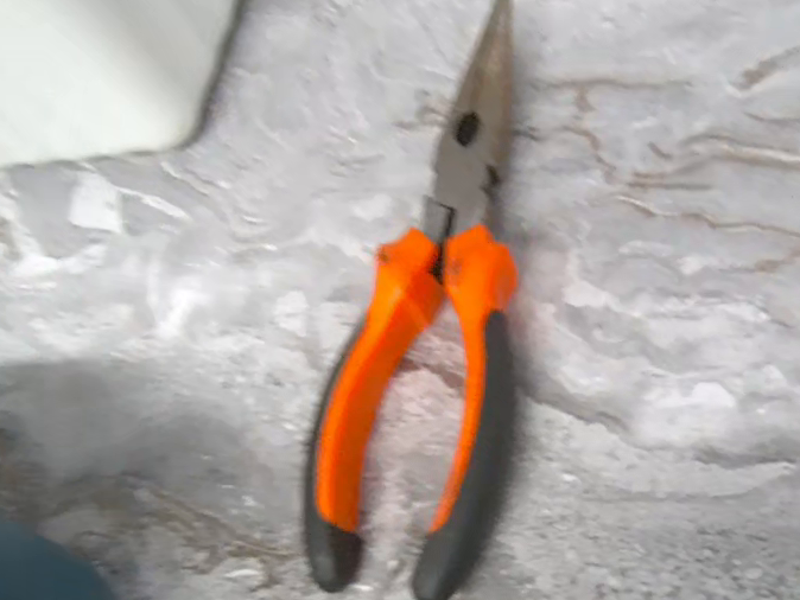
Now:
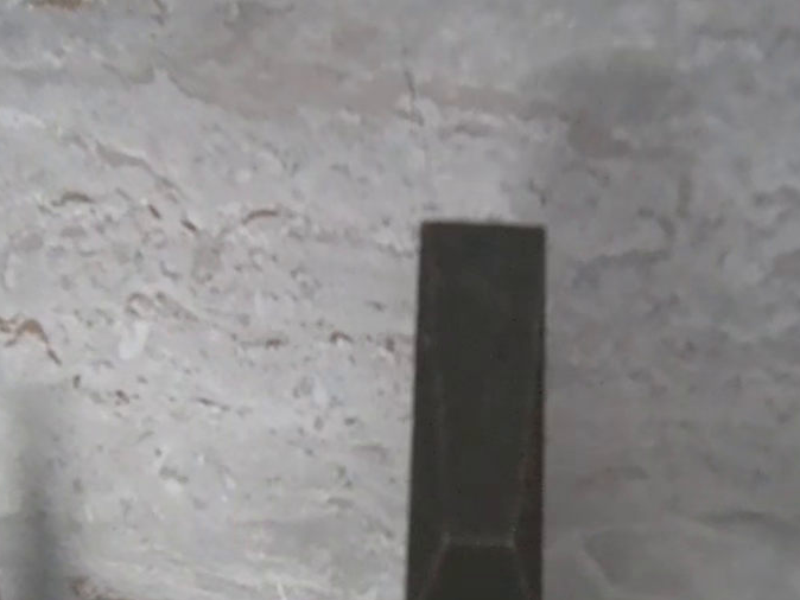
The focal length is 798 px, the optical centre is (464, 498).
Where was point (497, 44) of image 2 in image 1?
out of view
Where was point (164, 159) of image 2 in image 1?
out of view
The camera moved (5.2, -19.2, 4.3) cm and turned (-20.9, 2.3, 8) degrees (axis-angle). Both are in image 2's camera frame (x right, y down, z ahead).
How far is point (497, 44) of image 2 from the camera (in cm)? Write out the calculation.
Same point in image 1: out of view, so can't triangulate
Depth ≈ 9.7 cm
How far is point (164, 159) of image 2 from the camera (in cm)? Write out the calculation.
Same point in image 1: out of view, so can't triangulate
Depth ≈ 11.5 cm
